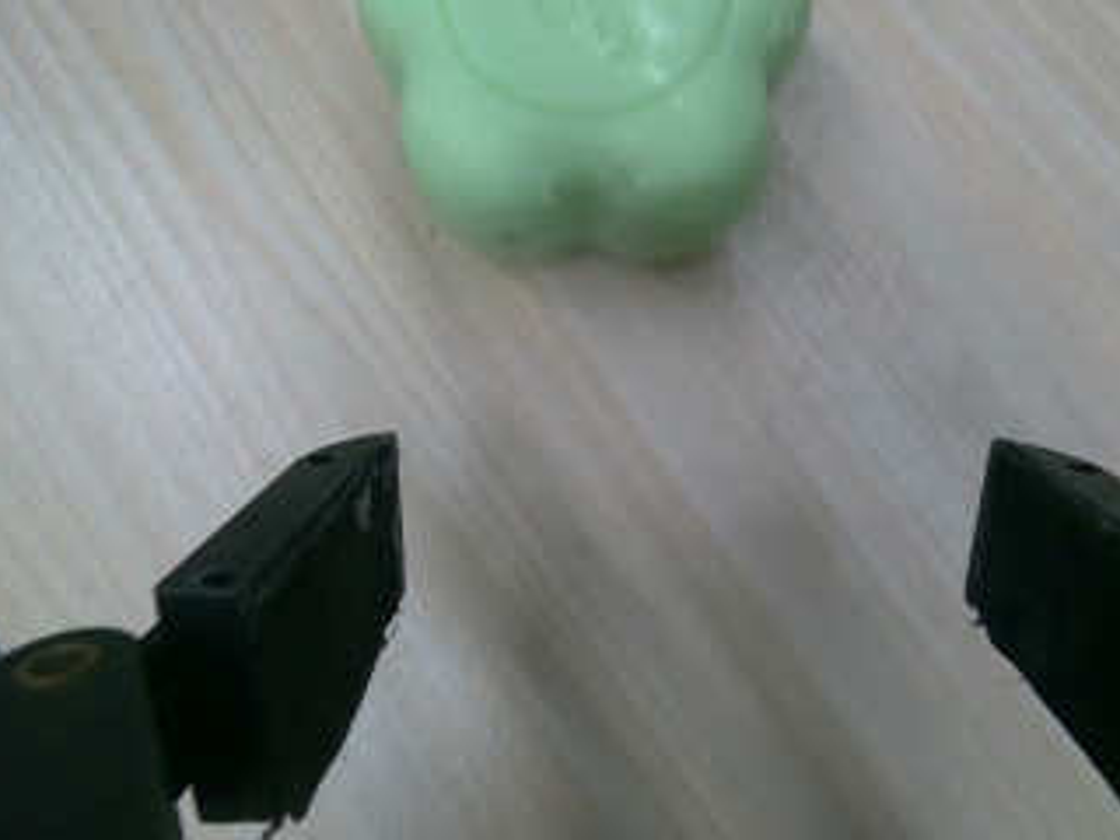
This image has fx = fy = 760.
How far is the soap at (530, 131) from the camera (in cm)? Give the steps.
Real span ≈ 4.8 cm
Edges: (400, 131), (768, 131)
Span in the image = 768 - 400 = 368 px
Distance = focal length · real span / span in the image = 760 · 4.8 / 368 = 9.9 cm
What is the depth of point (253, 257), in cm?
13.0
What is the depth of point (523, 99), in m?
0.10
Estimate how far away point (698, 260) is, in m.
0.13
